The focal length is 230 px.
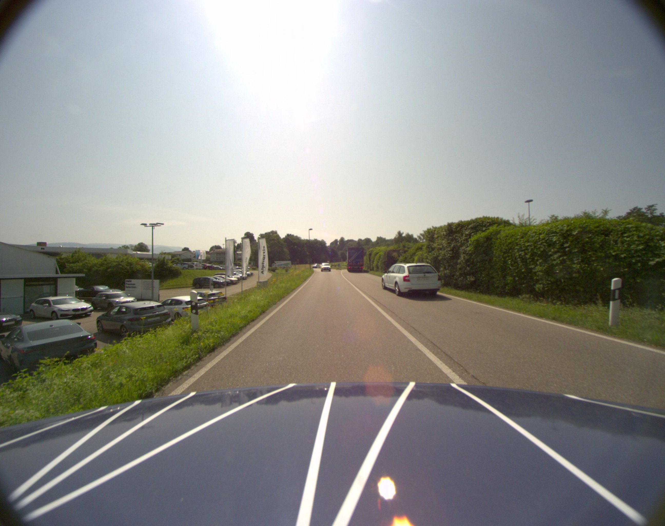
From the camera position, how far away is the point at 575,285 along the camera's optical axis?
6459 millimetres

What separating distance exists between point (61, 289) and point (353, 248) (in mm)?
31939

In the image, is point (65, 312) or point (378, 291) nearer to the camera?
point (378, 291)

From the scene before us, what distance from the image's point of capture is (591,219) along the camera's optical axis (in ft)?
23.9

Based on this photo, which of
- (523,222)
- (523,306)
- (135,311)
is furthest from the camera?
(135,311)

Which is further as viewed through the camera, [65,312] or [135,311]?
[65,312]

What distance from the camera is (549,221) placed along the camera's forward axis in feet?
25.7

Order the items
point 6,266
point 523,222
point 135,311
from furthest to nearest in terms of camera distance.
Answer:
1. point 6,266
2. point 135,311
3. point 523,222

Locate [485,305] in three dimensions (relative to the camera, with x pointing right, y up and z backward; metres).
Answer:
(5.37, -1.40, -8.28)

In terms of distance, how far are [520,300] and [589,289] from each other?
2.10 meters

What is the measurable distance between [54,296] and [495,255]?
3104cm

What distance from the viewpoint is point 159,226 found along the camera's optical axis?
71.1ft

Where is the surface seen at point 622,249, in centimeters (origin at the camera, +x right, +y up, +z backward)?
(714, 39, -578)

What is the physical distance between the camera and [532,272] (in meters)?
7.60

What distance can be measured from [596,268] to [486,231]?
427 centimetres

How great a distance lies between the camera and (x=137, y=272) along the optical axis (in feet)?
119

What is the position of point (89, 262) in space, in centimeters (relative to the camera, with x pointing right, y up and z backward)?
(-3801, 56, -3627)

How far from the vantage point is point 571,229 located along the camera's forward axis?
6.83 m

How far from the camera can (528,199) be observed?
54187 mm

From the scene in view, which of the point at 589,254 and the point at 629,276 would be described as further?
the point at 589,254

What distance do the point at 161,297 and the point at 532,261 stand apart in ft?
106

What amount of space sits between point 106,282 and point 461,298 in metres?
47.1

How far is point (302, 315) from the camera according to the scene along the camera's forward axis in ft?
25.2
